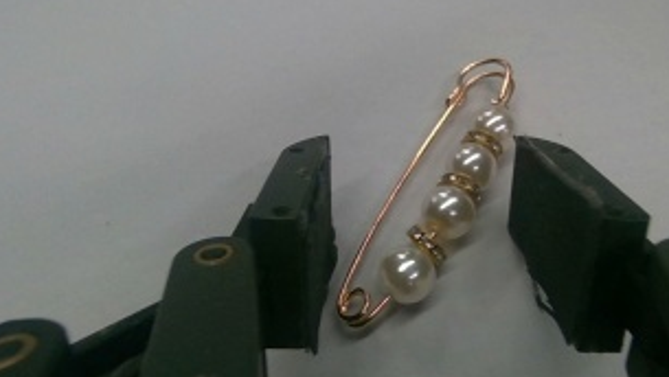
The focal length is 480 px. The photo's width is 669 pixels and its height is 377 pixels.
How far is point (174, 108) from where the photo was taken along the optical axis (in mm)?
133

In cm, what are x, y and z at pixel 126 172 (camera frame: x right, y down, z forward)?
(-5.2, -0.4, 12.5)

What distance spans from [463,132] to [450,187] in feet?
0.072

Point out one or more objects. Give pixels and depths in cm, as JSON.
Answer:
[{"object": "pearl pin", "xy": [441, 204], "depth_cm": 10.3}]

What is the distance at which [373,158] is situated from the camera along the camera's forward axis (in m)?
0.120

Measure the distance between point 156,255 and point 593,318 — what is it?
0.092m

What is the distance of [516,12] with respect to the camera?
0.460 ft

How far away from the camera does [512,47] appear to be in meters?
0.134

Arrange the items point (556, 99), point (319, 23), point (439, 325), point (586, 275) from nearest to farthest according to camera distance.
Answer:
1. point (586, 275)
2. point (439, 325)
3. point (556, 99)
4. point (319, 23)

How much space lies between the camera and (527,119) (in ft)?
0.400

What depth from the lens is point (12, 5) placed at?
0.522ft

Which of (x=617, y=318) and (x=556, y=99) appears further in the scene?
(x=556, y=99)

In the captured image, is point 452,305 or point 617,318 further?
point 452,305

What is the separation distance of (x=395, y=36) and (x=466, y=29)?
0.021 m

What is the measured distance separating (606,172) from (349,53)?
3.01 inches

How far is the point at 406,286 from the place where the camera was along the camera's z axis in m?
0.097

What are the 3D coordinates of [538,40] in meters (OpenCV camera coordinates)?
(0.060, -0.044, 0.134)

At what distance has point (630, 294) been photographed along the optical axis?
0.068 m
